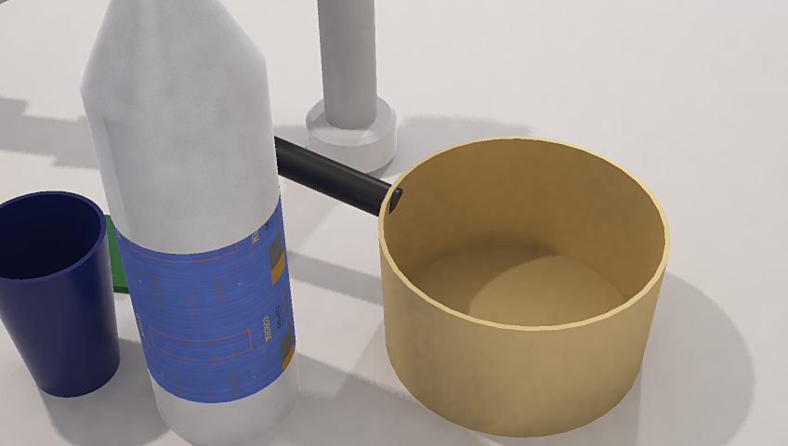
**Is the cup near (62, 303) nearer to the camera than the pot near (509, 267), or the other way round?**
the cup

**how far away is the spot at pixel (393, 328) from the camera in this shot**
about 0.652 m

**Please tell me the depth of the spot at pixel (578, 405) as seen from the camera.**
about 0.631 m

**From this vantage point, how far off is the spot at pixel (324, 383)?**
about 0.675 m

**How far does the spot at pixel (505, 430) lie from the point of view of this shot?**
about 0.640 m

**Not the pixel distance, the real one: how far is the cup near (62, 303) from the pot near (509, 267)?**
about 0.296 m

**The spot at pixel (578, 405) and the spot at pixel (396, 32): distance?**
about 0.454 m

